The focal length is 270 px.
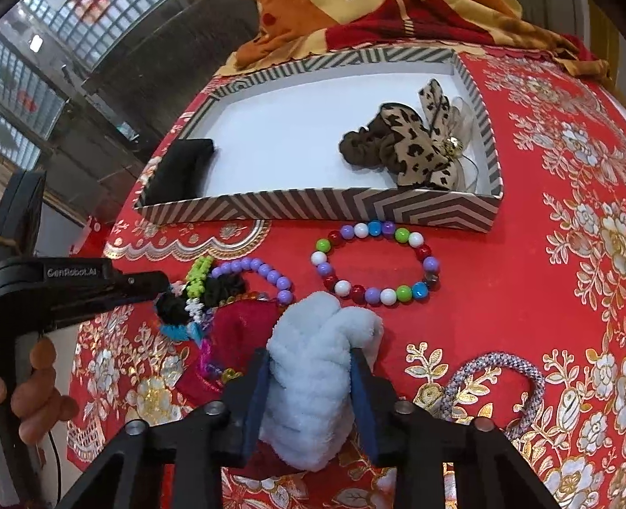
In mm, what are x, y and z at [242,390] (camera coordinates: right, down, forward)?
(-25, 47, 84)

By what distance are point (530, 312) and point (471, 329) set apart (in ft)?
0.14

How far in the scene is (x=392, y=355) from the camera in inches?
5.35

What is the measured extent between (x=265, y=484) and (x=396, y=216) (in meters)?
0.19

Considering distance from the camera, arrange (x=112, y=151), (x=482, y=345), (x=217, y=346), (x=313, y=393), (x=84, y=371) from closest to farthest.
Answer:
(x=313, y=393) → (x=482, y=345) → (x=217, y=346) → (x=84, y=371) → (x=112, y=151)

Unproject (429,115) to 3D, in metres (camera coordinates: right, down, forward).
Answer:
(0.093, -0.115, 0.183)

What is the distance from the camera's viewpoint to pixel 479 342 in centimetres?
12.2

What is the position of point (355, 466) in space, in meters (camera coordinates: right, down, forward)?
(0.025, 0.113, 0.111)

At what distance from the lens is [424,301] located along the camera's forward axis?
14.4 cm

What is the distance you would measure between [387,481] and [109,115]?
1.36 metres

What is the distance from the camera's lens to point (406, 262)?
157mm

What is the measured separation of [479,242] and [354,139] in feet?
0.38

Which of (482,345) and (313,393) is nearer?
(313,393)

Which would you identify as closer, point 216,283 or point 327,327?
point 327,327

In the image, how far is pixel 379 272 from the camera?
160mm

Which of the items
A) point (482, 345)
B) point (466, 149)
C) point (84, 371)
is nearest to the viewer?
point (482, 345)

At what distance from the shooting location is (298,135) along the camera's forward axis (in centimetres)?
25.1

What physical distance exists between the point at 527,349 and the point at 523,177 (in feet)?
0.42

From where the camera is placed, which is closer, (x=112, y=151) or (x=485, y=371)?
(x=485, y=371)

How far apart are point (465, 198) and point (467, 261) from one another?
1.62 inches

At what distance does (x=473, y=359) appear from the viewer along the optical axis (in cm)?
11.9

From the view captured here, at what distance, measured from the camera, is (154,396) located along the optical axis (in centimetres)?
17.3

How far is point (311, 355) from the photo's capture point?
0.11m
